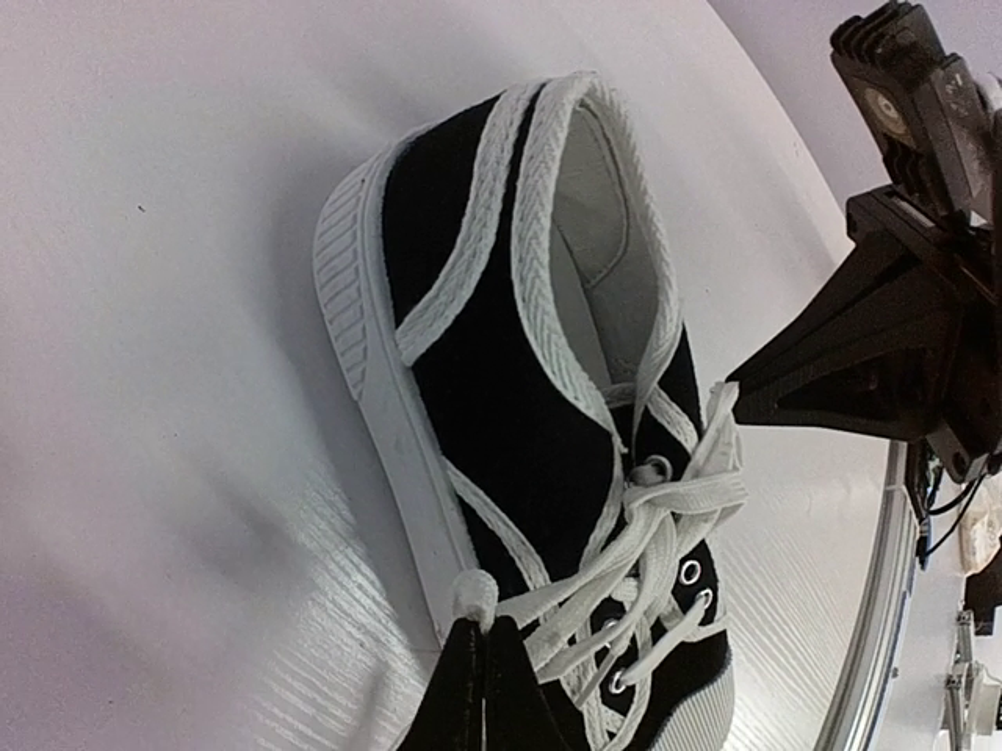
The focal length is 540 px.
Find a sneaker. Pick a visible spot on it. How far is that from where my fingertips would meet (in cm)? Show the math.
Where the fingertips would meet: at (484, 642), depth ~ 9.3 cm
Sneaker: at (492, 266), depth ~ 10.5 cm
Ahead = object depth - fingertip depth = 10.5 - 9.3 = 1.2 cm
Right of the fingertips ~ 0.2 cm
Down from the fingertips ~ -7.3 cm
Straight-line distance = sqrt(ahead**2 + right**2 + down**2) = sqrt(1.2**2 + 0.2**2 + (-7.3)**2) = 7.4 cm
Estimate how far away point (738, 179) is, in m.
0.338
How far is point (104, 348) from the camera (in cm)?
11.7
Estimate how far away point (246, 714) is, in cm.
11.4
